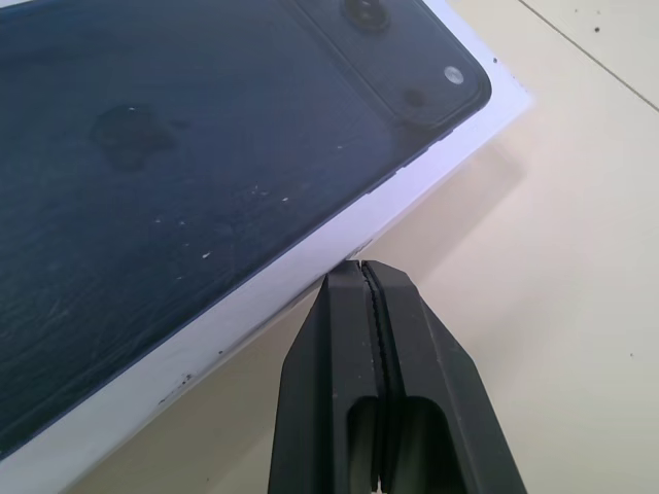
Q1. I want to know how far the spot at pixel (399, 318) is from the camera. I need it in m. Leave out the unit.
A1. 0.071

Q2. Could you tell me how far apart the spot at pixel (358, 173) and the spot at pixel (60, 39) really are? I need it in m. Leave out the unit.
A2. 0.076

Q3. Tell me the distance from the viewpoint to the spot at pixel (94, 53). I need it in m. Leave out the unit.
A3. 0.094

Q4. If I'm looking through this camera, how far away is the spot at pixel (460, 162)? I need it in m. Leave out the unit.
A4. 0.112

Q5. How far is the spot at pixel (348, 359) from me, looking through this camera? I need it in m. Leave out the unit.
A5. 0.063

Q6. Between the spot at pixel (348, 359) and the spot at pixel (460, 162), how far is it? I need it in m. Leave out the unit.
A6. 0.072

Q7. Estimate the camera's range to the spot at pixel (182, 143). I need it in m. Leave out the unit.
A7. 0.091

